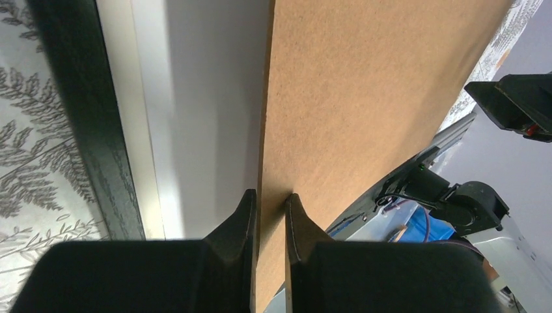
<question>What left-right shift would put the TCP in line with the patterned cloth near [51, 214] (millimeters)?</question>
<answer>Left 99 millimeters.</answer>
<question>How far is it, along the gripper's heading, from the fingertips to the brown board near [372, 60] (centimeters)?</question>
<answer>6.7 centimeters.</answer>
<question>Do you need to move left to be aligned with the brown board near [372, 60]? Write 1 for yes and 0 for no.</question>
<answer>0</answer>
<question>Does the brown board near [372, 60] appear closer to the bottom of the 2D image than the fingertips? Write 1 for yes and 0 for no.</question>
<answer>0.</answer>
